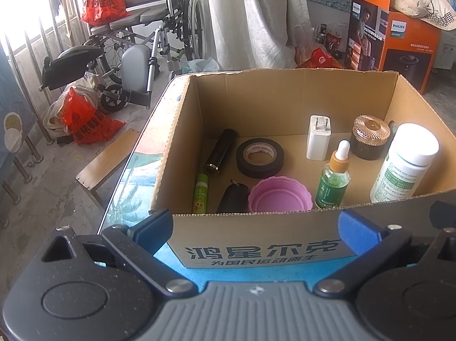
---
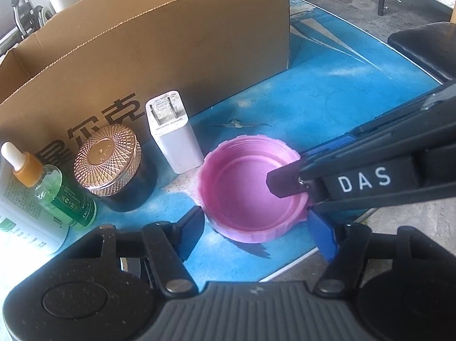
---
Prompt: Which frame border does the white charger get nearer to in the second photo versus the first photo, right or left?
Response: Left.

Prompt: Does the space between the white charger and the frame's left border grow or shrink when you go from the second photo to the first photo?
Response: Grow.

